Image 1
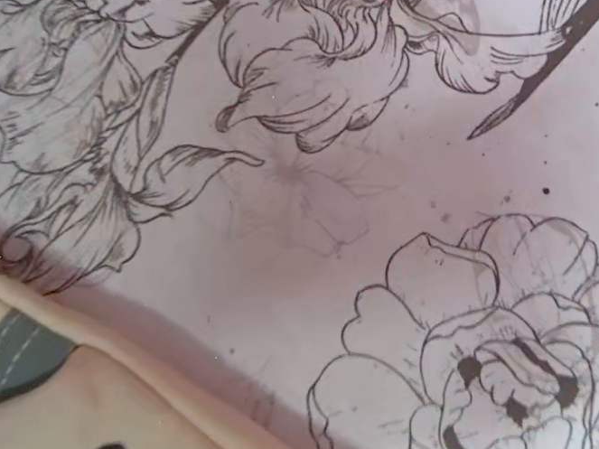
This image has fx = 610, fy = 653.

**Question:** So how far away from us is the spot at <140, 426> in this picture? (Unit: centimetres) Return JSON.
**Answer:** {"answer_cm": 18.2}

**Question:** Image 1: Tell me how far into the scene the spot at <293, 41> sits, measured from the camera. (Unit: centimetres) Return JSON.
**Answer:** {"answer_cm": 20.6}

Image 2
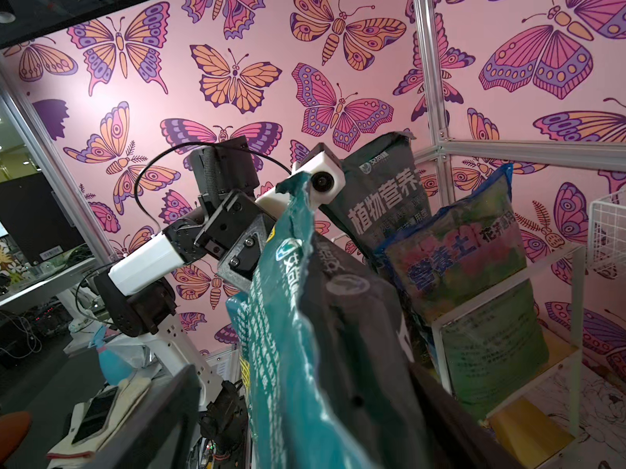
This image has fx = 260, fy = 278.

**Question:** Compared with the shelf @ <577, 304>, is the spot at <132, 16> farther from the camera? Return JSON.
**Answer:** {"answer": true}

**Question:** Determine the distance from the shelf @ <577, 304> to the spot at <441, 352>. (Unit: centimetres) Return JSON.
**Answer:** {"answer_cm": 20.1}

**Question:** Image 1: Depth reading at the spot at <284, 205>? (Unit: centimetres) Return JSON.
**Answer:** {"answer_cm": 20.0}

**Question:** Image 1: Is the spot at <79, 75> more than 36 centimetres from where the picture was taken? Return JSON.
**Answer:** {"answer": false}

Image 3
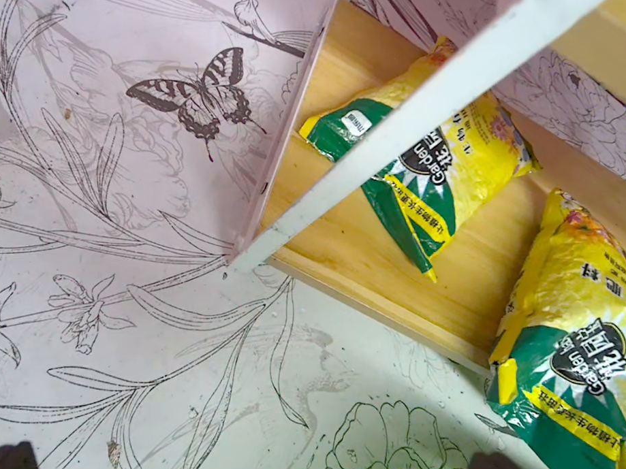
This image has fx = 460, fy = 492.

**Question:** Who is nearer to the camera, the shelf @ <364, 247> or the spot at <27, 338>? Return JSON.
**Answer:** {"answer": "spot at <27, 338>"}

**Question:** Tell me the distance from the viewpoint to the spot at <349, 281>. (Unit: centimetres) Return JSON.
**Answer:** {"answer_cm": 25.2}

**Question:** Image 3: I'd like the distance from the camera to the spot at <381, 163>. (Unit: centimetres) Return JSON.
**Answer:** {"answer_cm": 14.7}

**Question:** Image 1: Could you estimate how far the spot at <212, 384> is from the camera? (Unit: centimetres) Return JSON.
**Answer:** {"answer_cm": 19.8}

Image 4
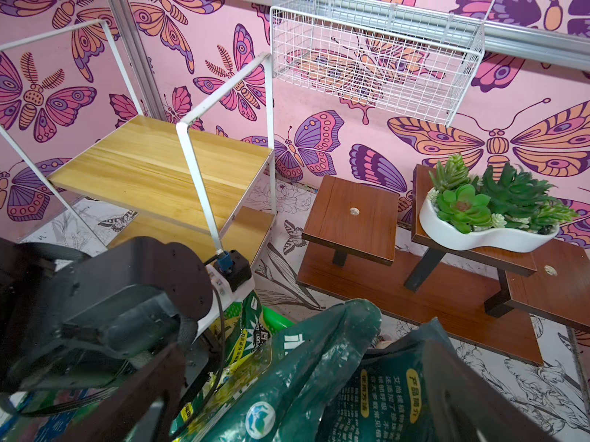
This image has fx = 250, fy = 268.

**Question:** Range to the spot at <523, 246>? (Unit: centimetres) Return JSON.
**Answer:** {"answer_cm": 29.6}

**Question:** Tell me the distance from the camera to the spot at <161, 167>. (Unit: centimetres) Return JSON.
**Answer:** {"answer_cm": 41.3}

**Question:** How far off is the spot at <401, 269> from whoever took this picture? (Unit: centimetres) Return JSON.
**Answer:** {"answer_cm": 54.5}

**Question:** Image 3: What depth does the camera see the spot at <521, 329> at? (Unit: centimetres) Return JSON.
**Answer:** {"answer_cm": 25.8}

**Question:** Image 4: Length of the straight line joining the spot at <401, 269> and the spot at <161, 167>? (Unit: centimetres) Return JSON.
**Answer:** {"answer_cm": 50.7}

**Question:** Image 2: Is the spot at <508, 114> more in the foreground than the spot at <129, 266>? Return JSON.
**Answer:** {"answer": false}

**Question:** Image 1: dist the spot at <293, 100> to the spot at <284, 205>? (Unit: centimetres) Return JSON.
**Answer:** {"answer_cm": 3.3}

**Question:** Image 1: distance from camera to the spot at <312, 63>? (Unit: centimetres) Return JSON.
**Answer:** {"answer_cm": 20.4}

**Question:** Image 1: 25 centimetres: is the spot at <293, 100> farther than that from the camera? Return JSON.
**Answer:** {"answer": false}

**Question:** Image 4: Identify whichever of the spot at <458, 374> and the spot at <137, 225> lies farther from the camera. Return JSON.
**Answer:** {"answer": "spot at <137, 225>"}

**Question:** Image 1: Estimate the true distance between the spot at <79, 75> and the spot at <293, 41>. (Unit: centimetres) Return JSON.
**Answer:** {"answer_cm": 7.2}

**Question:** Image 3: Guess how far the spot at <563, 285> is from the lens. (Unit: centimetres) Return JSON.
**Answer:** {"answer_cm": 27.0}

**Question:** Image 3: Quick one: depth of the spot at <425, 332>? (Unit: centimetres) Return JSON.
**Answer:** {"answer_cm": 27.2}

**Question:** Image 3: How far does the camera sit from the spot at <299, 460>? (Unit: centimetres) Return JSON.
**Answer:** {"answer_cm": 25.0}

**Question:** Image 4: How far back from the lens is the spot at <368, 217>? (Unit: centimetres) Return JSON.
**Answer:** {"answer_cm": 42.7}

